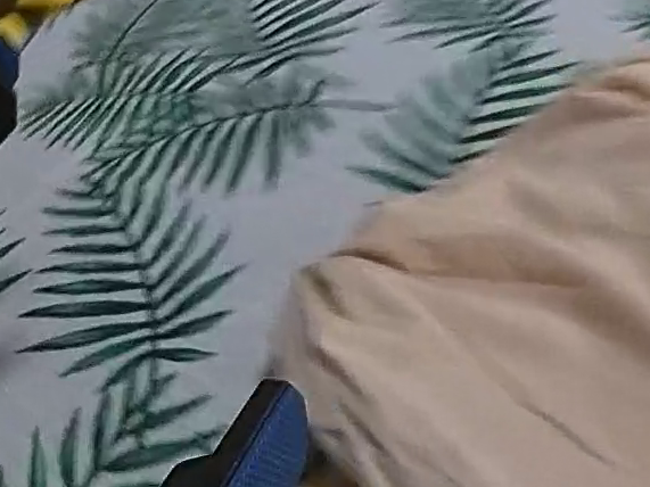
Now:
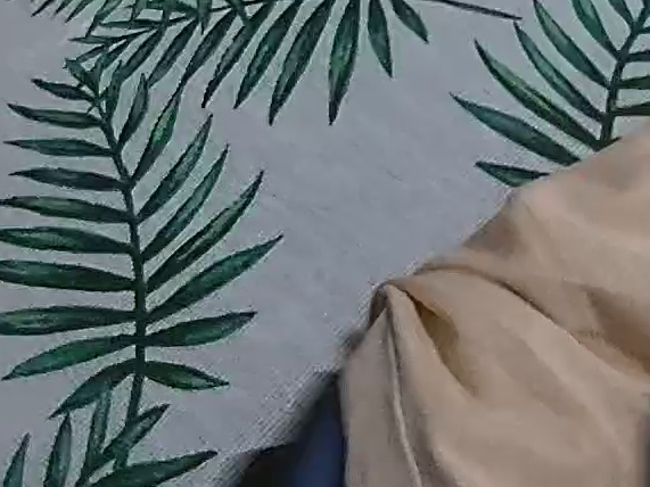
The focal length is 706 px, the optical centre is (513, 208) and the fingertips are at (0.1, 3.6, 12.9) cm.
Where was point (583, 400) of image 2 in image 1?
[417, 309]
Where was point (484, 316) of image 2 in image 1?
[352, 274]
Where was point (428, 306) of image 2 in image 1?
[317, 275]
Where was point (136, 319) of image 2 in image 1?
[150, 325]
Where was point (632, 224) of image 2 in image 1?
[456, 213]
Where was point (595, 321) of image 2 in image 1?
[433, 266]
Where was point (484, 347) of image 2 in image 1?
[351, 289]
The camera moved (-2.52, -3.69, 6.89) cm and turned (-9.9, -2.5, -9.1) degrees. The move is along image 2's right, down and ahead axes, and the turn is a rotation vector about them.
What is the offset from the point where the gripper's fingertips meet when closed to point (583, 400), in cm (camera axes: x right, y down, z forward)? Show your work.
In image 1: (417, 309)
Lens distortion: small
With the camera's turn undone = (417, 309) rotated by (9.9, 2.5, 9.1) degrees = (444, 173)
Parallax in y = 173 - 400 = -227 px
Pixels from centre = 173 - 208 = -35 px
Depth = (focal length * move down - pixels from centre * move ahead) / parallax = (706 * (-3.69) - (-35) * 6.89) / (-227) = (-2605.14 - (-241.15)) / (-227) = -2363.99 / (-227) = 10.4 cm
Right of the camera = (x - centre x) * depth / focal length = (583 - 513) * 10.4 / 706 = 1.0 cm
Down from the camera = (y - centre y) * depth / focal length = (400 - 208) * 10.4 / 706 = 2.8 cm
Offset = (right, down, depth) - fingertips = (1.0, 2.8, 10.4) - (0.1, 3.6, 12.9) = (0.9, -0.8, -2.5) cm
If I closed now, would that point be between the fingertips? maybe
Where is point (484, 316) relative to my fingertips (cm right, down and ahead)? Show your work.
In image 1: (352, 274)
Lens distortion: small
With the camera's turn undone = (352, 274) rotated by (9.9, 2.5, 9.1) degrees = (385, 128)
Parallax in y = 128 - 316 = -188 px
Pixels from centre = 128 - 208 = -80 px
Depth = (focal length * move down - pixels from centre * move ahead) / parallax = (706 * (-3.69) - (-80) * 6.89) / (-188) = (-2605.14 - (-551.2)) / (-188) = -2053.94 / (-188) = 10.9 cm
Right of the camera = (x - centre x) * depth / focal length = (484 - 513) * 10.9 / 706 = -0.4 cm
Down from the camera = (y - centre y) * depth / focal length = (316 - 208) * 10.9 / 706 = 1.7 cm
Offset = (right, down, depth) - fingertips = (-0.4, 1.7, 10.9) - (0.1, 3.6, 12.9) = (-0.5, -1.9, -2.0) cm
If I closed now, would that point be between the fingertips? no
